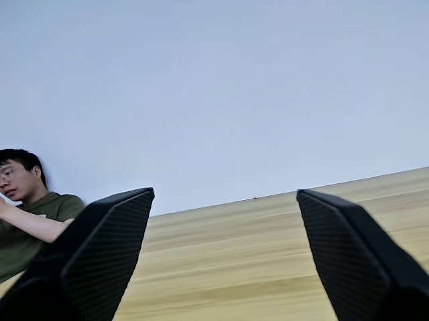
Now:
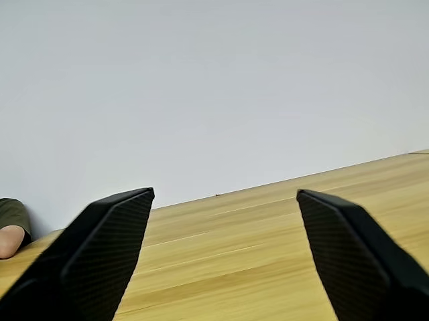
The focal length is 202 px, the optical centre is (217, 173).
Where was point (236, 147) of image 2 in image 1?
[280, 149]
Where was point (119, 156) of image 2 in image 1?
[166, 158]
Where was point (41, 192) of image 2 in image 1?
[98, 189]
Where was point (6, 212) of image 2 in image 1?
[69, 207]
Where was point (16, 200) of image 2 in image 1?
[75, 196]
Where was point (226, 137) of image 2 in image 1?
[269, 139]
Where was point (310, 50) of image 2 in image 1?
[364, 46]
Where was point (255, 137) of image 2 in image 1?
[300, 139]
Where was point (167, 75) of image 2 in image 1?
[213, 80]
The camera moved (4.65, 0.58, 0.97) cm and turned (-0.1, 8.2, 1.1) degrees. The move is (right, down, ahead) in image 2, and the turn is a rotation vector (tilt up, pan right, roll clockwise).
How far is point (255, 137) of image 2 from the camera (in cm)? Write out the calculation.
In image 1: (300, 139)
Lens distortion: small
Corrected for the turn = (300, 139) rotated by (0.1, -8.2, -1.1) degrees = (267, 139)
Parallax in x = 267 - 255 = 12 px
Pixels from centre = 267 - 217 = 50 px
Depth = (focal length * move right - pixels from centre * move ahead) / parallax = (202 * 4.65 - 50 * 0.97) / 12 = (939.3 - 48.5) / 12 = 890.8 / 12 = 74.2 cm
